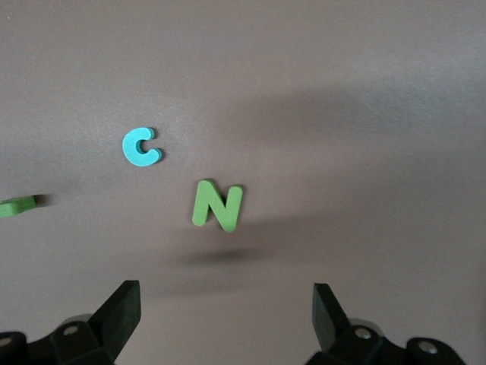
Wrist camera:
Say right or left: where are the gripper jaws relative to the green letter seen at column 208, row 197 in the photo?

right

Seen in this image, does the gripper lie right or left of the light blue C-shaped letter seen at column 140, row 159?

right

